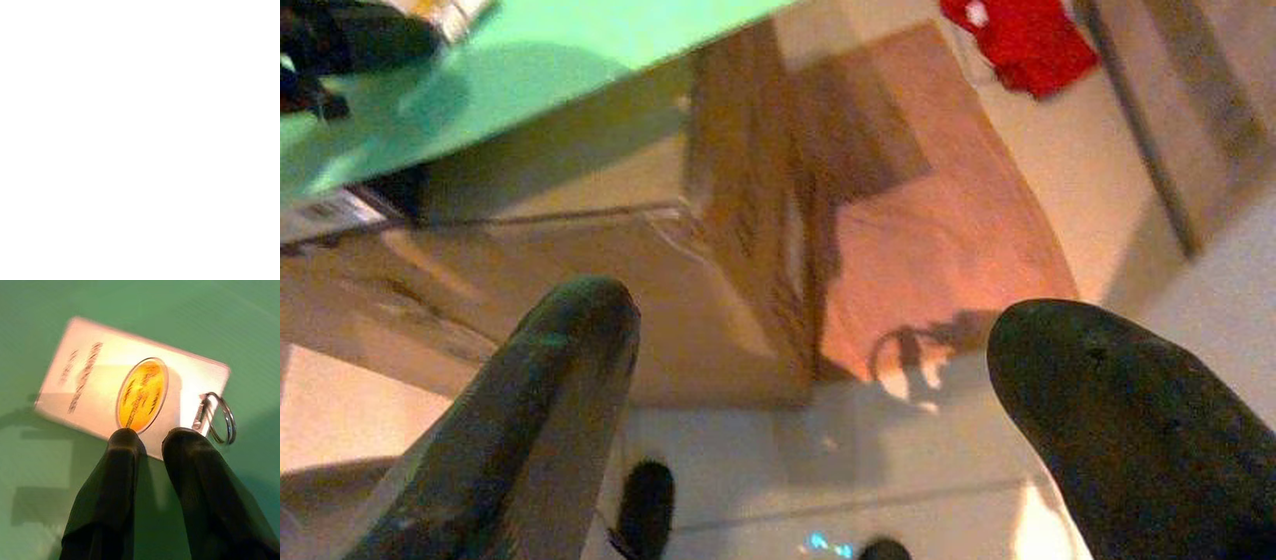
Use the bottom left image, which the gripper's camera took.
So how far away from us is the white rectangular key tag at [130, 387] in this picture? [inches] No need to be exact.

About 4 inches from the camera.

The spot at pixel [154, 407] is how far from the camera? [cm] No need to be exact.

That's 11 centimetres.

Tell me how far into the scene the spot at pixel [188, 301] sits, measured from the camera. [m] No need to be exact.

I'd say 0.13 metres.

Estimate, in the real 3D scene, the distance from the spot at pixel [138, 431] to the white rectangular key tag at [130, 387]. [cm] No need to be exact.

Estimated: 2 centimetres.

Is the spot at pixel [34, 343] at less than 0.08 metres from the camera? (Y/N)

N

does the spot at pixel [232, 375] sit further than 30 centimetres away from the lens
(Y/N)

N

